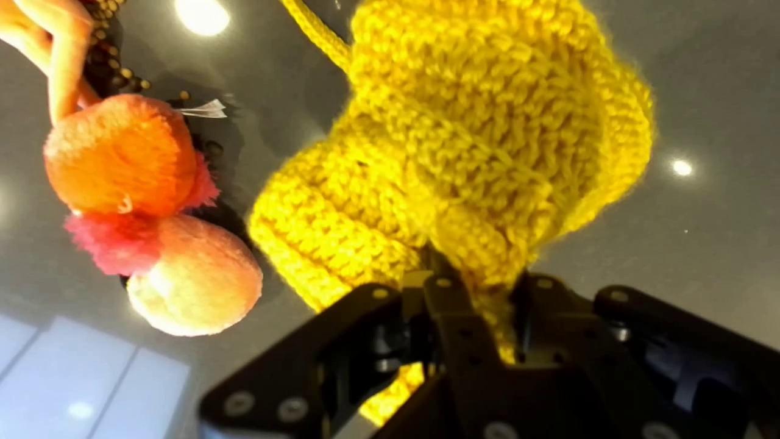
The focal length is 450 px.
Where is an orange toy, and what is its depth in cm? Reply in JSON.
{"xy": [125, 165], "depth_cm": 23.8}
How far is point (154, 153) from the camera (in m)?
0.242
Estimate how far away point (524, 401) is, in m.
0.079
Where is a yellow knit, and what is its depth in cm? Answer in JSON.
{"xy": [485, 145], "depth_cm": 13.5}
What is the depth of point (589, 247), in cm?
37.7
